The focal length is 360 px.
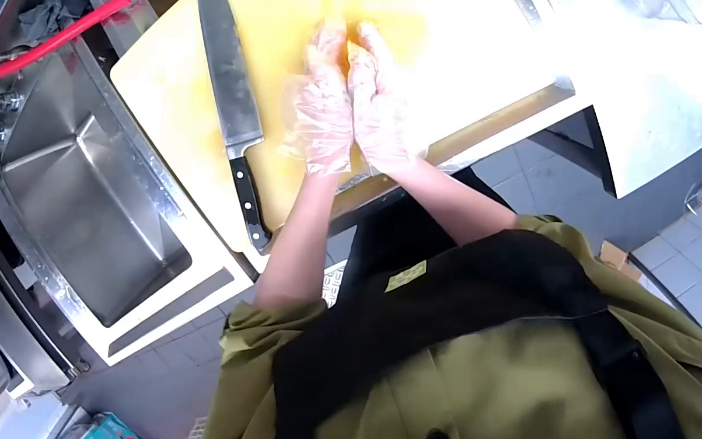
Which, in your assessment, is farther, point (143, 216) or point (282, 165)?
point (143, 216)

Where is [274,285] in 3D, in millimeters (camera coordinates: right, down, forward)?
(-72, 62, 330)

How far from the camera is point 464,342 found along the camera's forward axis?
0.638 ft

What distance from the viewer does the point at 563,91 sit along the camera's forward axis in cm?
35.7

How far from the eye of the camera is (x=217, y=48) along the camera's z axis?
36.8 centimetres

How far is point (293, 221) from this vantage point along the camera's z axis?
0.353m

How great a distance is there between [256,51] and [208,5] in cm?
9.0

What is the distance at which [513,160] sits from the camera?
1158 mm

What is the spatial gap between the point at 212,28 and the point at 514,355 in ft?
1.426

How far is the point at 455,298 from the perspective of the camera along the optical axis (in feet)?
0.718

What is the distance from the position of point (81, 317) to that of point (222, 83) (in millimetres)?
597

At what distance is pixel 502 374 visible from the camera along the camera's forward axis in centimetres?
17.4

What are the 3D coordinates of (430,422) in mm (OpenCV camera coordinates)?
(46, 114, 177)

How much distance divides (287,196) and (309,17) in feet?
0.707

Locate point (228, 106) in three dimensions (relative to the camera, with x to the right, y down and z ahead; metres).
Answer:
(-0.143, -0.134, 0.392)

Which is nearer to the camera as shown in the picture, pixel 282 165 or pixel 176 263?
pixel 282 165

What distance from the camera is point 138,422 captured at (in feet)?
6.440

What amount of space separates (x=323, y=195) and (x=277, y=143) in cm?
10.5

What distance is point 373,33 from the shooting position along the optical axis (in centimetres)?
32.1

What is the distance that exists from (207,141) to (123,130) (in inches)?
6.02
